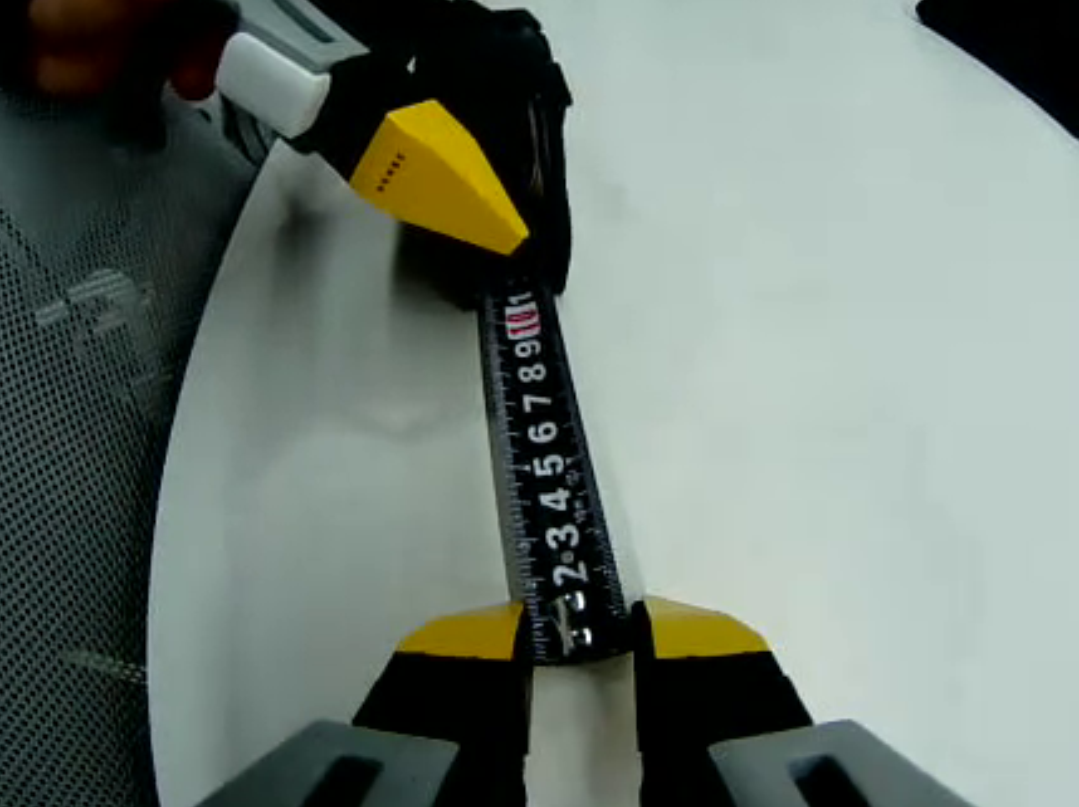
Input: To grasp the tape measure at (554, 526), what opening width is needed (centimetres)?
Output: 2.5 cm
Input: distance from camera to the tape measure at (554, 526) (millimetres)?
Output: 125 mm
